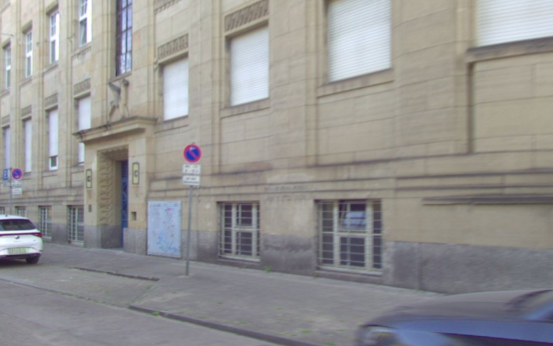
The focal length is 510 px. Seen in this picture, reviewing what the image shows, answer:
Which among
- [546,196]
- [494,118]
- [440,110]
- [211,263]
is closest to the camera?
[546,196]

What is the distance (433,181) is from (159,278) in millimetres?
6064

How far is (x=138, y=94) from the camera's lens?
639 inches

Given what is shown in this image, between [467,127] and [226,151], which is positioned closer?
[467,127]

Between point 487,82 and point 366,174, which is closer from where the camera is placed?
point 487,82

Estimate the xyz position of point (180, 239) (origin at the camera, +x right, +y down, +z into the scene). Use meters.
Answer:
(-2.64, 1.78, 13.94)

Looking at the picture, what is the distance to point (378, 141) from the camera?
9.58m

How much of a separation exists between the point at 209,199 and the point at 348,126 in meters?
4.52

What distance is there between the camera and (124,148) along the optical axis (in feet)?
54.5

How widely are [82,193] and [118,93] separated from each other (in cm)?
422

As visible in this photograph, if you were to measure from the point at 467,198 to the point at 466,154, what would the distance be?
0.72 m

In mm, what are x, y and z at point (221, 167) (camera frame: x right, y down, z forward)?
(-1411, -123, 13121)

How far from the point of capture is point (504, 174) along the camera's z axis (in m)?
7.78

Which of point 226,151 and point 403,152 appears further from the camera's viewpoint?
point 226,151

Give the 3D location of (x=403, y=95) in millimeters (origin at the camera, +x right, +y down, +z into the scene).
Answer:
(2252, -1319, 9054)

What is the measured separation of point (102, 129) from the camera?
16905 mm

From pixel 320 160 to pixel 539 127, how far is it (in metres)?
4.28

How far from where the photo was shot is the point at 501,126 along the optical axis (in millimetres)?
7927

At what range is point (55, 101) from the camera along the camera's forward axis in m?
22.0

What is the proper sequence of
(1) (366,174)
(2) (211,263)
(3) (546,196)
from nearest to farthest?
(3) (546,196) < (1) (366,174) < (2) (211,263)

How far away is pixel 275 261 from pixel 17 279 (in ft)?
19.7

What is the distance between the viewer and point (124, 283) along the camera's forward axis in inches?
430

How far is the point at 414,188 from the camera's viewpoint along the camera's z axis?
8.69 metres
